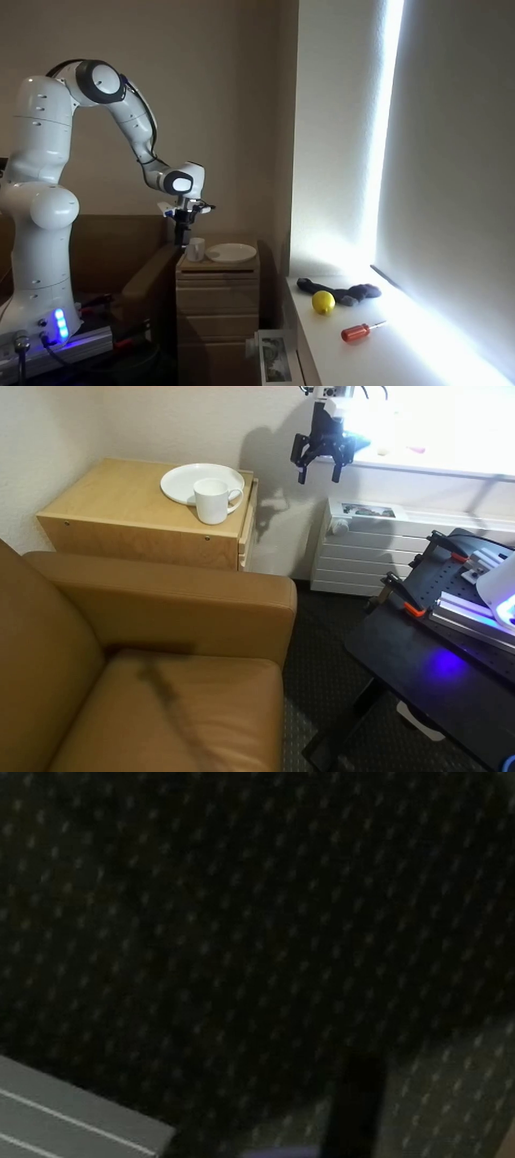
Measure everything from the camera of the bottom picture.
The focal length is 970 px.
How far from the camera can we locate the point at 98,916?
1054 millimetres

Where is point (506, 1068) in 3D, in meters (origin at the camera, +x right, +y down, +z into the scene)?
(0.259, 0.110, 1.001)

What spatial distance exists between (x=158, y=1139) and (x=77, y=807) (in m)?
0.365

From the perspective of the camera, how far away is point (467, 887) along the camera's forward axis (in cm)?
98.7

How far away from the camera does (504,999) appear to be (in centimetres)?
99.2

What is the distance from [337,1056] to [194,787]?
31.0 centimetres

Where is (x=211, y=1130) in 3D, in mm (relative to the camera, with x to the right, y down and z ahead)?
(-45, 176, 1066)

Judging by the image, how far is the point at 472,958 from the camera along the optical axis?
39.13 inches

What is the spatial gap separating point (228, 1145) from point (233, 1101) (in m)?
0.048

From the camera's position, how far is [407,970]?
3.308ft

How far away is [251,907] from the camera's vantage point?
1.028 m

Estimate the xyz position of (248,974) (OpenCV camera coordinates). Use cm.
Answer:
(-0.7, 1.0, 103.7)

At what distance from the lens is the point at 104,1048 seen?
3.515 ft

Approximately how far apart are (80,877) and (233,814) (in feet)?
0.545

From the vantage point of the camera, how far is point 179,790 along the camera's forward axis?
1023 millimetres

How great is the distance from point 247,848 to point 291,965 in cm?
12.7

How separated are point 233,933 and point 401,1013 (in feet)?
0.625

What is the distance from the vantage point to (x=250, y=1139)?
106.1 centimetres
